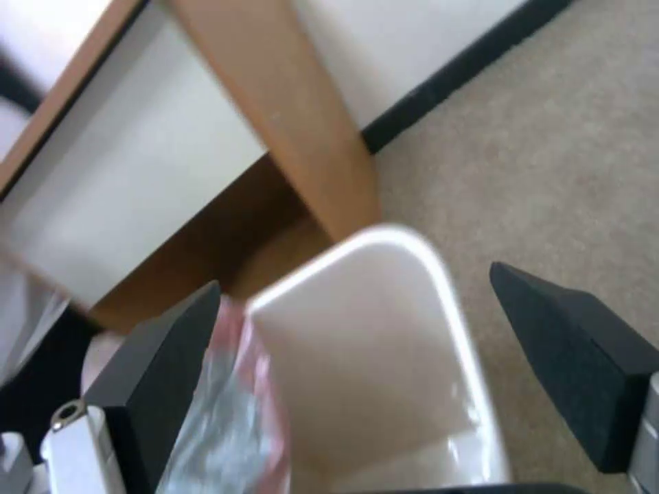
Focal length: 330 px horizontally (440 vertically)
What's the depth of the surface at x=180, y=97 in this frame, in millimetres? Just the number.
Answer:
333
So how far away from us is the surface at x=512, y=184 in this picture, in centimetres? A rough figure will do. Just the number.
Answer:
51
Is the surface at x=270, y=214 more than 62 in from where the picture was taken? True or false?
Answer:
False
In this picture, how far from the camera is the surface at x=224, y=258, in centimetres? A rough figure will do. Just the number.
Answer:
78
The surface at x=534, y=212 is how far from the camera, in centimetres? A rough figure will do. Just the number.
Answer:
47
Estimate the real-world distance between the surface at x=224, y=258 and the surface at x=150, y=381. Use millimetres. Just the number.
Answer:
732
